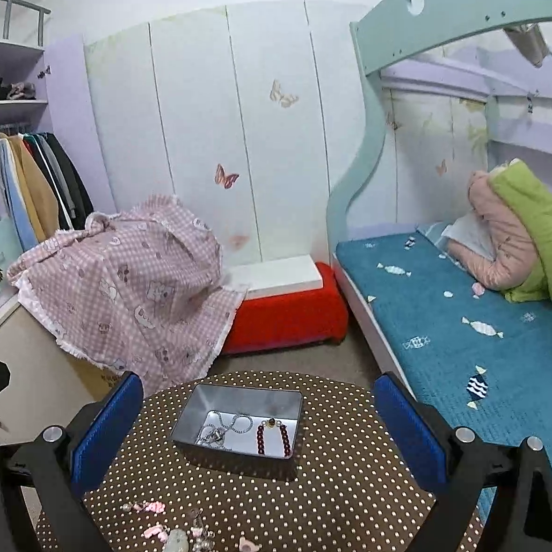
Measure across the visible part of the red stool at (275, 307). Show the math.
Physical size ≈ 50.8 cm
Opposite edges: (236, 312), (343, 301)
Apparent size = √((343 − 236)² + (312 − 301)²) = 108 px
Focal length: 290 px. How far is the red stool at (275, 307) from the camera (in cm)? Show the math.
Distance = focal length × physical size ÷ apparent size = 290 × 50.8 ÷ 108 = 136.4 cm
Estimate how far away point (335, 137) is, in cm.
127.0
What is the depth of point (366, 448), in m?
0.31
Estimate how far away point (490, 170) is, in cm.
127.6
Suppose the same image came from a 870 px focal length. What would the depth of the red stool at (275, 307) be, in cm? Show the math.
Distance = focal length × physical size ÷ apparent size = 870 × 50.8 ÷ 108 = 409.2 cm
